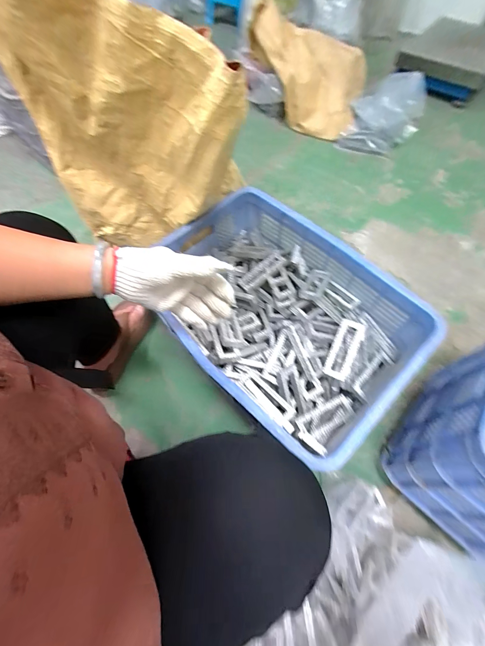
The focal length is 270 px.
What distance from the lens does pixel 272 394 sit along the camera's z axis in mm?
497

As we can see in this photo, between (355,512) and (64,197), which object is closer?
(355,512)

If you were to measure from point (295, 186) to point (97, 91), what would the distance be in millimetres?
826

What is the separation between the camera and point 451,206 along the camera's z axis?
100.8cm

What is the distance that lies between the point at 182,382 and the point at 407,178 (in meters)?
1.207

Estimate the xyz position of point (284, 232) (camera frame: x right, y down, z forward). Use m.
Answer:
(0.104, -0.222, 0.669)

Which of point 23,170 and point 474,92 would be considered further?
point 474,92

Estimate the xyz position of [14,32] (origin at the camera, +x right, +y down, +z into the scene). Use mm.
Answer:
(-277, -354, 333)

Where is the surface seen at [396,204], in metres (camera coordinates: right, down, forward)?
(0.595, -0.458, 1.057)

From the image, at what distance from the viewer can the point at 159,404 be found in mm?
704

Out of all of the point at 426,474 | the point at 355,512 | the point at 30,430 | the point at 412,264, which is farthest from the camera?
the point at 412,264

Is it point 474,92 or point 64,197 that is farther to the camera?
point 474,92

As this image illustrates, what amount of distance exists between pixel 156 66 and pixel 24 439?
437 millimetres

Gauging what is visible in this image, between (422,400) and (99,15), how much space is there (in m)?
0.870

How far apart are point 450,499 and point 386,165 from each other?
1132mm

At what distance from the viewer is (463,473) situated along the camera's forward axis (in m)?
0.403

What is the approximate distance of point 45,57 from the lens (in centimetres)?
35.7

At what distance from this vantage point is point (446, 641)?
17.72 inches

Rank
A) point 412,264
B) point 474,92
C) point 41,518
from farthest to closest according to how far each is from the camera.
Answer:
point 474,92
point 412,264
point 41,518

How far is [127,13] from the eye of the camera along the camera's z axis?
11.90 inches

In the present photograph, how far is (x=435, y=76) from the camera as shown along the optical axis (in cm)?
118.4

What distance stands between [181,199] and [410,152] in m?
1.116

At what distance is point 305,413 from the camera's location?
503 millimetres
